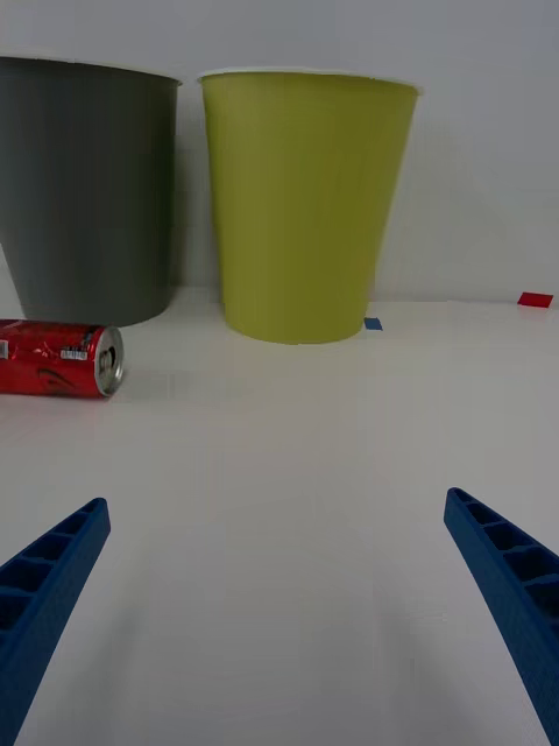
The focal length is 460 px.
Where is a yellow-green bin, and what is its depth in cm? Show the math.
Pixel: (302, 192)
Edges: (299, 342), (310, 72)
Apparent size = √((310 − 299)² + (342 − 72)²) = 270 px
Real size ≈ 22.6 cm
Distance from the camera = focal length × real size ÷ apparent size = 460 × 22.6 ÷ 270 = 38.5 cm
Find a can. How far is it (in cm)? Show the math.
Pixel: (26, 356)
Edges: (59, 394), (62, 324)
Apparent size = √((62 − 59)² + (394 − 324)²) = 70 px
Real size ≈ 5.1 cm
Distance from the camera = focal length × real size ÷ apparent size = 460 × 5.1 ÷ 70 = 33.5 cm
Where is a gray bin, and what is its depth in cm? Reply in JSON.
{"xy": [86, 180], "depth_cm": 39.1}
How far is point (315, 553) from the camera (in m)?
0.226
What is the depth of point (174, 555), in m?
0.220
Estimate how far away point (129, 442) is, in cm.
29.9
